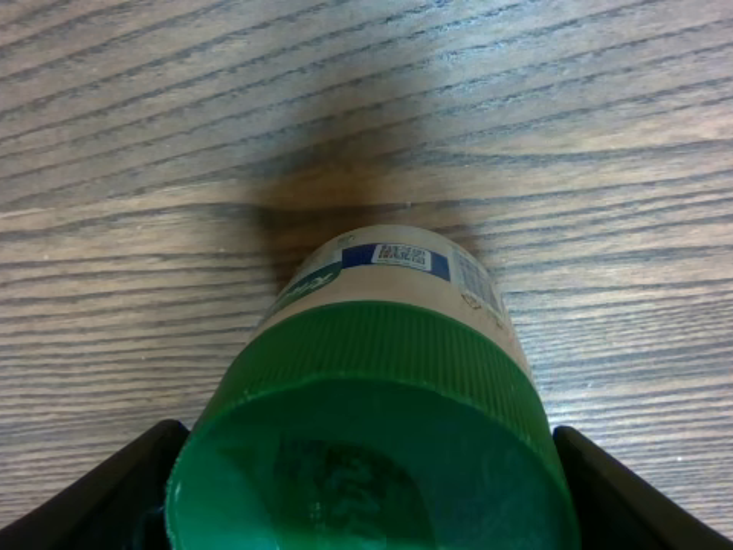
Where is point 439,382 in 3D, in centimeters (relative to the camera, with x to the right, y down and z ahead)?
(1.0, 1.5, 6.8)

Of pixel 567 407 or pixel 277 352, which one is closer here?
pixel 277 352

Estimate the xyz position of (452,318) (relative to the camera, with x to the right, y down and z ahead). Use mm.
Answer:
(15, 8, 87)

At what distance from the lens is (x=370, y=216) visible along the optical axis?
147 mm

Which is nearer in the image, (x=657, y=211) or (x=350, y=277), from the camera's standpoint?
(x=350, y=277)

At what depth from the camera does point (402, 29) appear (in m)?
0.130

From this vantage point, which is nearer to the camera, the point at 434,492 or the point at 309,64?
the point at 434,492

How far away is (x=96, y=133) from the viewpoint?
142mm

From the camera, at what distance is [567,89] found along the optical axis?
5.24 inches

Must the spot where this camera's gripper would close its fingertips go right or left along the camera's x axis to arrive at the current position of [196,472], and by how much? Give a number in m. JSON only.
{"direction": "left", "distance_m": 0.023}

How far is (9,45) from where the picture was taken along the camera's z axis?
0.443 feet

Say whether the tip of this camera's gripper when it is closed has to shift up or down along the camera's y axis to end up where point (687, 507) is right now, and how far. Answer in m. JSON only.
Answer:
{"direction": "down", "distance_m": 0.050}

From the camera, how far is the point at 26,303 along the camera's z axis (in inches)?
6.34

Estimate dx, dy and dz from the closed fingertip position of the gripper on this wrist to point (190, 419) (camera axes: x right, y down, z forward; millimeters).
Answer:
(-61, 17, 79)

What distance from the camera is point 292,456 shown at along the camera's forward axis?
69 mm

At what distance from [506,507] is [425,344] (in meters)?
0.025

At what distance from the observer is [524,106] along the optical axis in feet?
0.443

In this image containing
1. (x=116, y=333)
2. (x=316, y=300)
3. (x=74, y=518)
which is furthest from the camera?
(x=116, y=333)

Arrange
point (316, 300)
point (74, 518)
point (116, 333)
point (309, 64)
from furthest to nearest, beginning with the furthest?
point (116, 333), point (309, 64), point (316, 300), point (74, 518)

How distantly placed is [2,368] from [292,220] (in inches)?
4.61

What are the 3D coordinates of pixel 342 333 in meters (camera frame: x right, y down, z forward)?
(-0.004, 0.009, 0.076)

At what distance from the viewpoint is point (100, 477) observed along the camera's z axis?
0.070m

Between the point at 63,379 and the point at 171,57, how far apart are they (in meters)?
0.115

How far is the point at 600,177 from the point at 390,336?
0.321 ft

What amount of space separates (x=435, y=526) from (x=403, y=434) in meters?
0.015

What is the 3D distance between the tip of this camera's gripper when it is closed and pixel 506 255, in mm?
80
